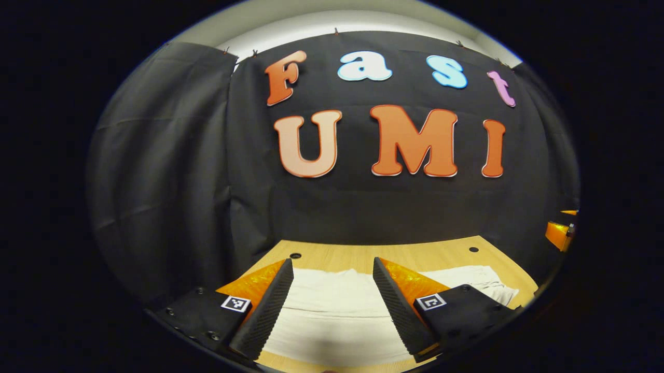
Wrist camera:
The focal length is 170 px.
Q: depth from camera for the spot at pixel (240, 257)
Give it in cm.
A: 69.7 centimeters.
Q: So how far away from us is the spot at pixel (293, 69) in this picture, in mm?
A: 563 millimeters.
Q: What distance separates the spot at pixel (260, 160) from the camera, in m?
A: 0.701 meters.
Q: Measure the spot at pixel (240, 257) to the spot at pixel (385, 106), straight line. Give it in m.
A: 1.013 meters.
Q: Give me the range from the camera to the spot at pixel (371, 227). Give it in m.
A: 0.659 meters.
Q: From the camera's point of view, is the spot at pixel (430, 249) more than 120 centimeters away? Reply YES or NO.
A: NO.
